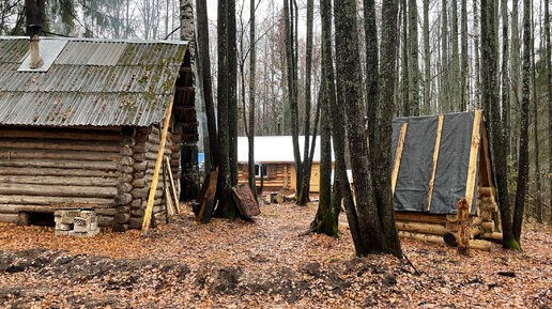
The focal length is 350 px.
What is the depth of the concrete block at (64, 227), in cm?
790.2
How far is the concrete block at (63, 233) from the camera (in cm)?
785.5
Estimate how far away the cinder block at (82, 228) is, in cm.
780.5
